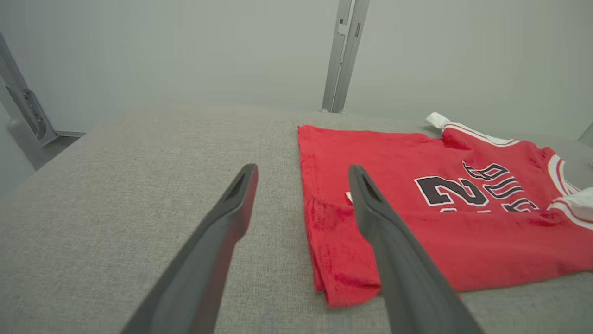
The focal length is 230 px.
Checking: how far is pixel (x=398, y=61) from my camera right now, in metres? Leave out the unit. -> 0.671
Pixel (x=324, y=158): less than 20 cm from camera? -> No.
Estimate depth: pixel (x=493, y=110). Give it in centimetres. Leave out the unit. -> 76.0
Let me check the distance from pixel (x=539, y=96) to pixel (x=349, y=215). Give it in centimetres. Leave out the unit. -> 96.3
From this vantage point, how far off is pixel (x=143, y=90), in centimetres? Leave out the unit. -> 72.8
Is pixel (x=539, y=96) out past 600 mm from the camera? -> Yes.
